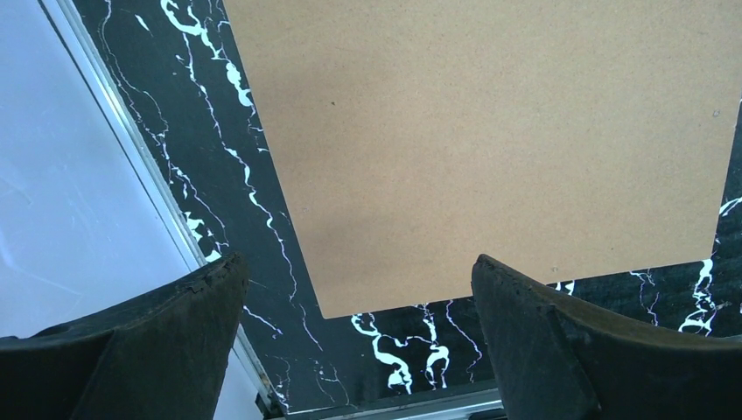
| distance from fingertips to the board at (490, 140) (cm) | 15 |
